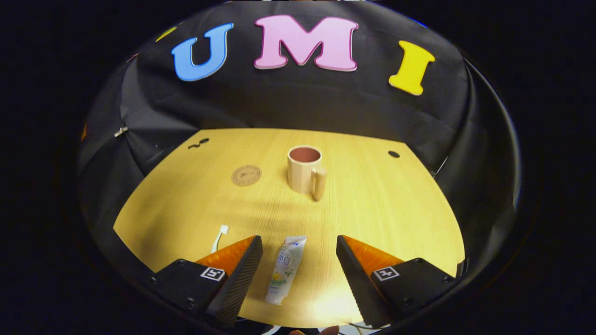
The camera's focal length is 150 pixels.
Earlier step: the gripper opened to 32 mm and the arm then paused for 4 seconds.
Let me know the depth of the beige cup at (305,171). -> 31.2 centimeters.
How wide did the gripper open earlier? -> 32 mm
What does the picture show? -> A robot gripper's view of a wooden desk with a cup, a tube, a round coaster and a white brush-like item on it, in front of a dark backdrop with colourful letters.
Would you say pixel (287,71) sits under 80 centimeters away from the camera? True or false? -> True.
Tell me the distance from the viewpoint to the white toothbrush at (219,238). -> 24.2 centimeters.
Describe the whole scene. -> A fisheye camera looks past two black and orange gripper fingers onto a light wooden tabletop. A pale cup with a handle, a round brown coaster, a white tube and a thin white item like a toothbrush are on it. Behind the table, blue, pink and yellow letters reading U, M and I hang on a dark cloth.
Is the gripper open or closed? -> It's open.
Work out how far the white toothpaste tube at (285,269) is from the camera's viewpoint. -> 19.3 centimeters.
